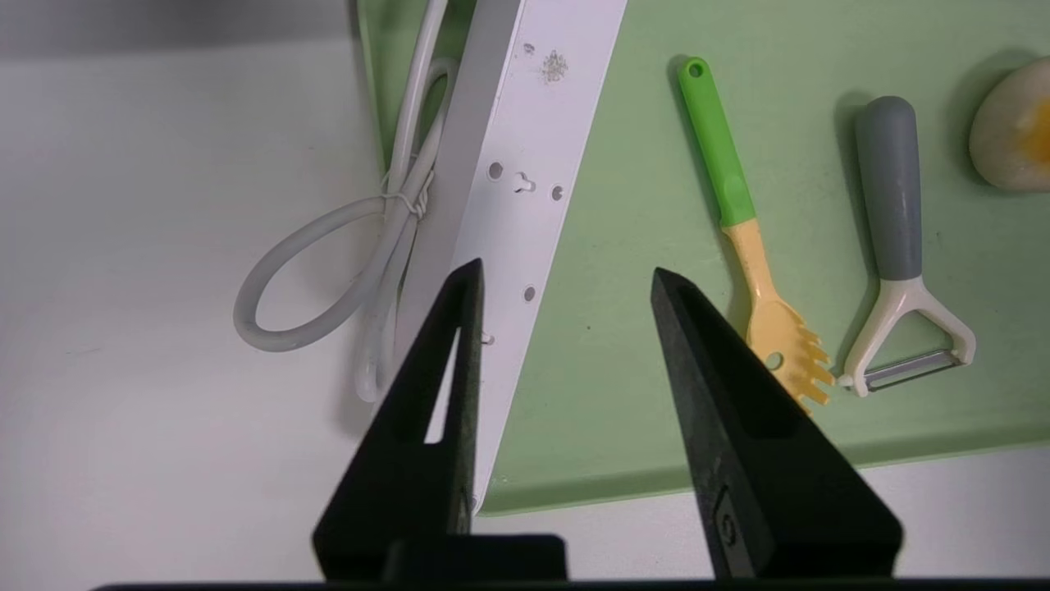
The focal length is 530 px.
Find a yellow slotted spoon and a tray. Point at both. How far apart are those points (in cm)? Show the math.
Yellow slotted spoon: pixel (782, 341), depth ≈ 25.8 cm
Tray: pixel (807, 56), depth ≈ 24.6 cm
Gap in the image plane ≈ 13.5 cm
Depth gap = 25.8 - 24.6 = 1.2 cm
Distance = √(gap in the image plane² + depth gap²) = √(13.5² + 1.2²) = 13.6 cm
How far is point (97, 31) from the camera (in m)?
0.22
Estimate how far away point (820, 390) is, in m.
0.27
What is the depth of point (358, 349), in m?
0.25
